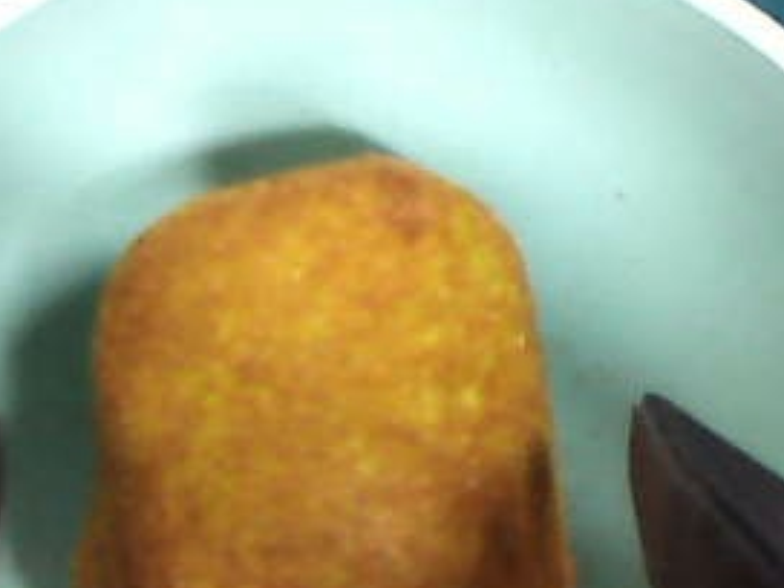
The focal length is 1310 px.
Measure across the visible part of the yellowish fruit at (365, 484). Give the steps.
Physical size ≈ 5.0 cm
Edge pixels: (93, 484), (563, 484)
Size in the image = 563 − 93 = 470 px
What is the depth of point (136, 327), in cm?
13.8
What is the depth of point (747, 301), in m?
0.146
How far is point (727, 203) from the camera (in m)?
0.144
